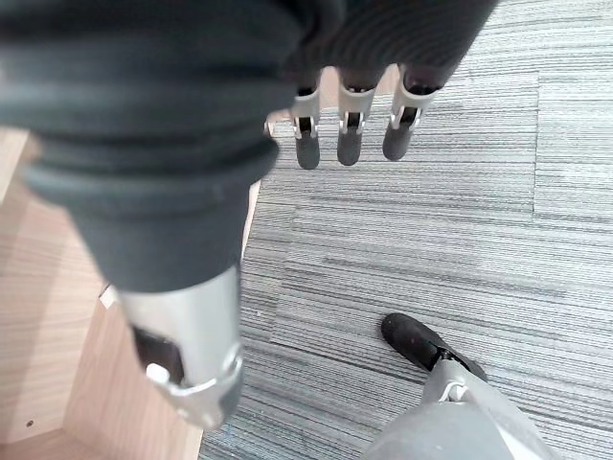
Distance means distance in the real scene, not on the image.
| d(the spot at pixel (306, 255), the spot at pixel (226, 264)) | 0.577 m |
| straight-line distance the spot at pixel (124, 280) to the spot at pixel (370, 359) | 0.559 m |
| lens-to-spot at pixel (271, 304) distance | 0.642 m |
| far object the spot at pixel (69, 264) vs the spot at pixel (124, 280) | the spot at pixel (69, 264) |
